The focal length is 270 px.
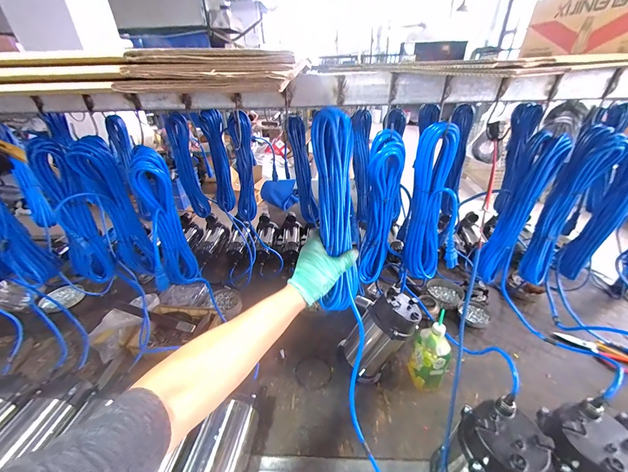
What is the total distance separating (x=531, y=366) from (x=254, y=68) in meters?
1.07

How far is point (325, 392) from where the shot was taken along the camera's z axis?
0.76 m

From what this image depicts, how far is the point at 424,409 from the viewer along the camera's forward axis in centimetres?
71.7

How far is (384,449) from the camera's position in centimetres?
65.1

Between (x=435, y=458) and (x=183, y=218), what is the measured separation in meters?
1.29

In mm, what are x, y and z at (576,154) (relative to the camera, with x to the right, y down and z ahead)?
(511, -158, 526)

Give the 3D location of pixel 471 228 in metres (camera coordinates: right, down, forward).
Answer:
(0.773, -0.039, 1.323)

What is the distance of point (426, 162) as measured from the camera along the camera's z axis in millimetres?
525

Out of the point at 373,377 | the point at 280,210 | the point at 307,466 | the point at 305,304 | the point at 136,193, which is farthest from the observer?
the point at 280,210

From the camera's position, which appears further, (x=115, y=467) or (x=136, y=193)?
(x=136, y=193)

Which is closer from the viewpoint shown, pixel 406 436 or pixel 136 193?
pixel 136 193

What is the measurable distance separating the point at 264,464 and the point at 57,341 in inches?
31.58

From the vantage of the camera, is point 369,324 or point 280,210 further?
point 280,210

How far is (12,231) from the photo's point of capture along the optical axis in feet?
2.08

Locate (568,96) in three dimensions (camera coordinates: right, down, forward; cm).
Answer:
(47.9, -26.1, 50.8)

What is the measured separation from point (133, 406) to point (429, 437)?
2.213ft

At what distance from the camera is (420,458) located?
0.63 m

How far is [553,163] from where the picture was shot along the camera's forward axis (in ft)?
1.72

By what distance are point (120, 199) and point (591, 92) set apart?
962mm

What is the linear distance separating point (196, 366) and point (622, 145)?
2.556 feet

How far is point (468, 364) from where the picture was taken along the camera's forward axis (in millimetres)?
832

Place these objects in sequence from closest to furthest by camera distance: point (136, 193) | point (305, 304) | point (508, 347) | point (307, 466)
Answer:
point (305, 304) < point (136, 193) < point (307, 466) < point (508, 347)

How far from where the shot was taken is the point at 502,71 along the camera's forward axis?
328 millimetres
